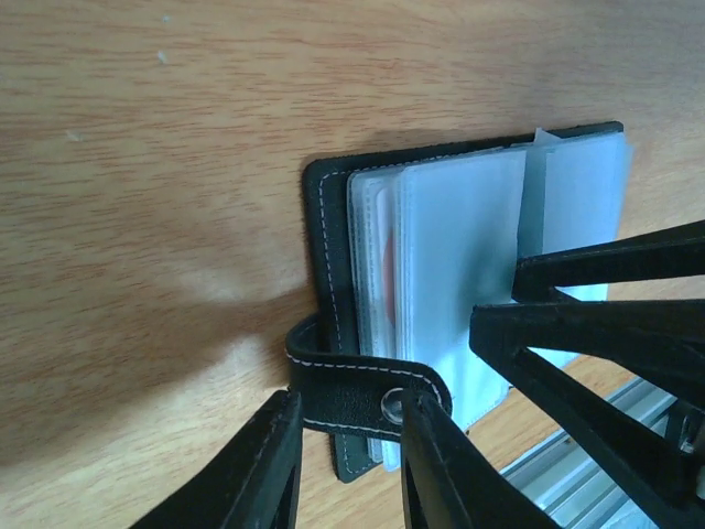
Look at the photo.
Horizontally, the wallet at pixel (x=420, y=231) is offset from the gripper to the right.
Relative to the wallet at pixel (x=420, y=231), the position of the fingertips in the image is lower.
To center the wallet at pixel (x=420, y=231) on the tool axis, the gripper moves 0.018 m right and 0.028 m up.
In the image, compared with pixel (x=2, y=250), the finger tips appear lower.
